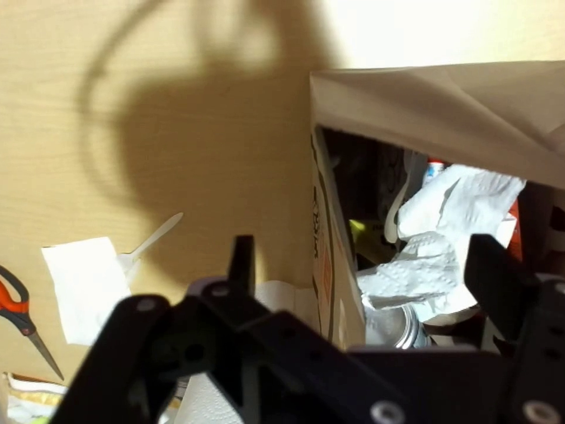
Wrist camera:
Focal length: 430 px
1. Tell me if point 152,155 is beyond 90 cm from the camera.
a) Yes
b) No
b) No
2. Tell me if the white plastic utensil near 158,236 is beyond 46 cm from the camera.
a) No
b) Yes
b) Yes
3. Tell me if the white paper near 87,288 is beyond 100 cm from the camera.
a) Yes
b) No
b) No
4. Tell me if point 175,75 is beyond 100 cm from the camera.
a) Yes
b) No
b) No
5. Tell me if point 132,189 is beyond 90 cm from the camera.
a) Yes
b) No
b) No
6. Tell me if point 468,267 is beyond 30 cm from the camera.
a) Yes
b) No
b) No
